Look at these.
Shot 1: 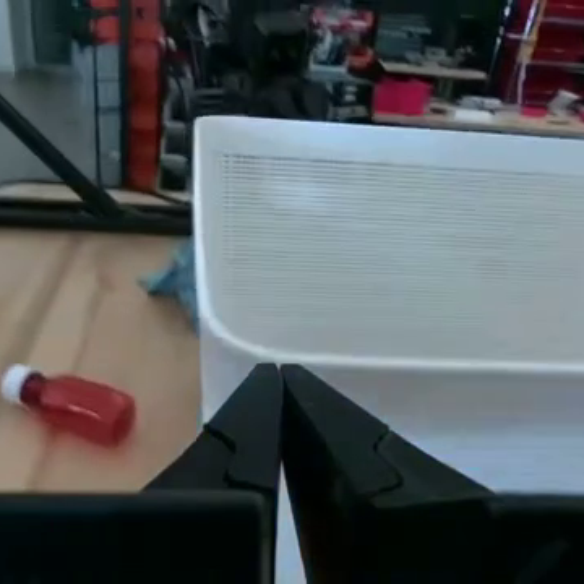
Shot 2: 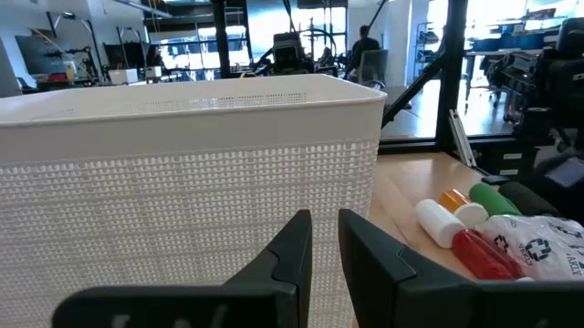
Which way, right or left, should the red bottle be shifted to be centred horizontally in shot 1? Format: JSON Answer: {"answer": "right"}
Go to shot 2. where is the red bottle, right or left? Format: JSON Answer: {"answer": "right"}
